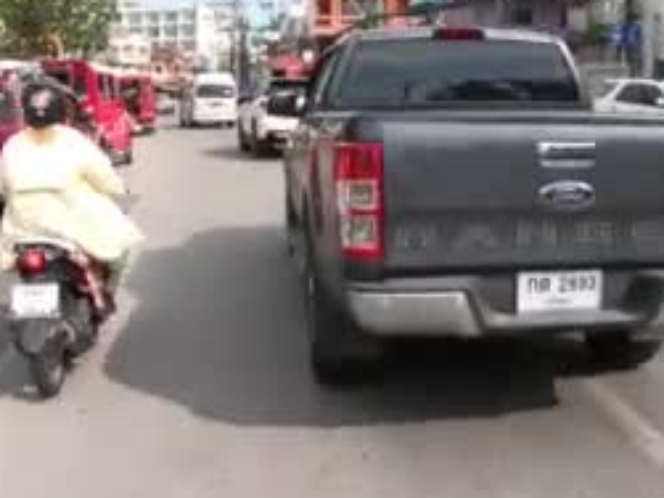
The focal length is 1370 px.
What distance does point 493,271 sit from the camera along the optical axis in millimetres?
5918

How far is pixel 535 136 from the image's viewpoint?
5802mm

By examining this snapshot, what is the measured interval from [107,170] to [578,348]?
2858 millimetres

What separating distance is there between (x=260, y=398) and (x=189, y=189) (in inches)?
479

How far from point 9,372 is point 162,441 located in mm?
1831

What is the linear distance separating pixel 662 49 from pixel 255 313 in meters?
41.0

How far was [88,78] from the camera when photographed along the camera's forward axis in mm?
23474

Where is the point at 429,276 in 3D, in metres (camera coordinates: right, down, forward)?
(0.42, 0.12, 5.87)

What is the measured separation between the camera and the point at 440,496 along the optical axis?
5.31 metres

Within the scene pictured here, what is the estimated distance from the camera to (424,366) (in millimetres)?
7447

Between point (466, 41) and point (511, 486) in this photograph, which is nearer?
point (511, 486)

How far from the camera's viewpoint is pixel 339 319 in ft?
21.8

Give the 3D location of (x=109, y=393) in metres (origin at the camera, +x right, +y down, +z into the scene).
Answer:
(-1.16, 0.75, 7.07)

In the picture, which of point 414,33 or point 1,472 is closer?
point 1,472

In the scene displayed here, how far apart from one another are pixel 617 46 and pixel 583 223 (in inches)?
1787

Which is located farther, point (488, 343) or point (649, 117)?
point (488, 343)

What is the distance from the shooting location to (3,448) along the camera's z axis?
6070mm

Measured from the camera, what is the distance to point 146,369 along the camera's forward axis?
759 cm

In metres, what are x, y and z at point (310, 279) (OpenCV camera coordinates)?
(-0.11, 0.16, 7.28)

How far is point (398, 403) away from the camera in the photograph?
6.70 metres

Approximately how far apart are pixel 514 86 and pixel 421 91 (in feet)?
1.85
